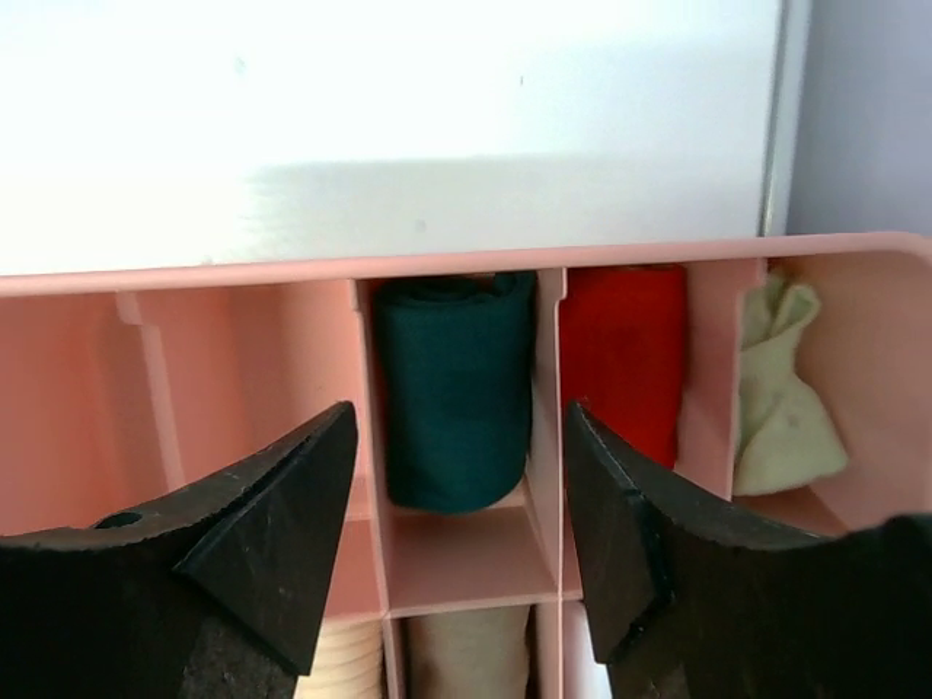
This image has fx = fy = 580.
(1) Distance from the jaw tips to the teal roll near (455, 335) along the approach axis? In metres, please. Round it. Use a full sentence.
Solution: Moving straight along its axis, the tool tip reaches the level of the teal roll after 0.04 meters.
